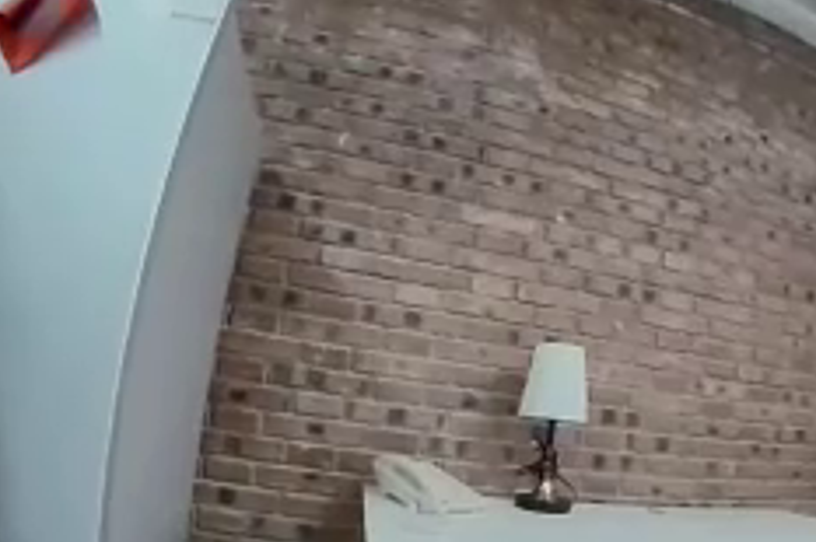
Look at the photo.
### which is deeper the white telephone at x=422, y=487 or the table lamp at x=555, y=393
table lamp

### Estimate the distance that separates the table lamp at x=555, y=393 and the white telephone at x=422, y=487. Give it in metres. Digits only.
0.360

